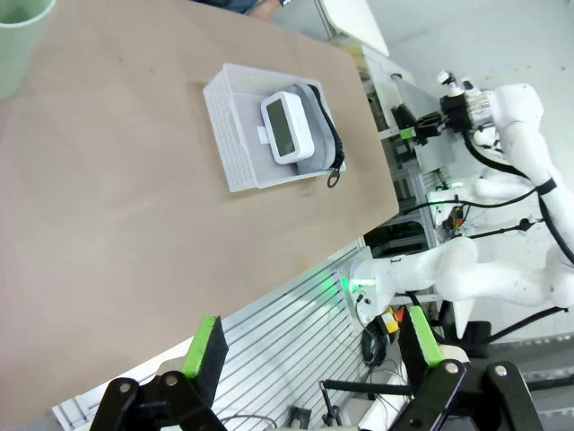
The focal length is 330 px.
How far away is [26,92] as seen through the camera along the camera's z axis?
0.983 feet

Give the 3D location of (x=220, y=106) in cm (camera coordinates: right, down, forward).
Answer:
(-11.1, -18.8, 50.8)

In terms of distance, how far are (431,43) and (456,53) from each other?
28.6 centimetres

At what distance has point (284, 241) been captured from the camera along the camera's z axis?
62.5 cm

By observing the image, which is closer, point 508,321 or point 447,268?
point 447,268

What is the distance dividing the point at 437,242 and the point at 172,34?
1.838m

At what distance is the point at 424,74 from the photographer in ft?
10.166

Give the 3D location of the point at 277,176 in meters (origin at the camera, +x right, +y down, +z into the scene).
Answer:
(-0.019, -0.087, 0.641)

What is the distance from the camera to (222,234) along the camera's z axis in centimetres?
51.6

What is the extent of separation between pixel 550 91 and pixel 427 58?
139.3 cm

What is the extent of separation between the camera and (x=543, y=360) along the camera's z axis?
2.421 meters

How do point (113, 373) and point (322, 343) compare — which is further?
point (322, 343)

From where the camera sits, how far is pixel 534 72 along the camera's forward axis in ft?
7.656

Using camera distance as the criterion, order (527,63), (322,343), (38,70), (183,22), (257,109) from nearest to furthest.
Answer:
(38,70) < (183,22) < (257,109) < (322,343) < (527,63)

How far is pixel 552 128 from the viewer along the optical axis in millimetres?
2390

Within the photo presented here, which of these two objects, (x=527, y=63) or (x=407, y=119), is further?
(x=527, y=63)

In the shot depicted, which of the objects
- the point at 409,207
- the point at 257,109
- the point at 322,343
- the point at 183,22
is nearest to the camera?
the point at 183,22

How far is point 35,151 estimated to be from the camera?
31.0 cm

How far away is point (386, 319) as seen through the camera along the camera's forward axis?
1055mm

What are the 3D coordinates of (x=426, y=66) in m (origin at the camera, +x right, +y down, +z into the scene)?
(1.516, -1.673, 3.053)

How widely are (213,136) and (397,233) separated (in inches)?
86.24

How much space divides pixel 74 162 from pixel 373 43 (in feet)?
4.619

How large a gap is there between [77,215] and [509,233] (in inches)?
140.66
